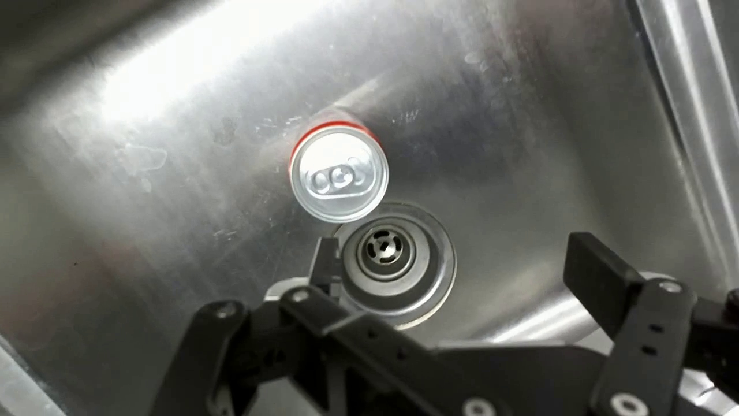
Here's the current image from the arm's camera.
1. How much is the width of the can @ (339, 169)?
Approximately 2.2 inches.
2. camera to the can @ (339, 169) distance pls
Approximately 9.0 inches.
